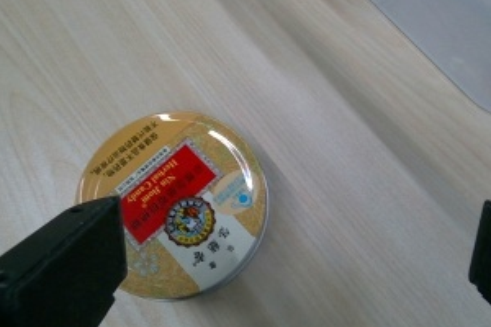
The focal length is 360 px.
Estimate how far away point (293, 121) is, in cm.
16.1
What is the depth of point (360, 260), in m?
0.143
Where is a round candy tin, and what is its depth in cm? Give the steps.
Location: (175, 164)
Endpoints: (137, 122), (220, 283)
Size in pixels = √((220 - 137)² + (283 - 122)²) = 181 px
Actual size ≈ 6.9 cm
Depth = focal length × actual size / size in pixels = 360 × 6.9 / 181 = 13.7 cm
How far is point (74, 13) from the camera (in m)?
0.180
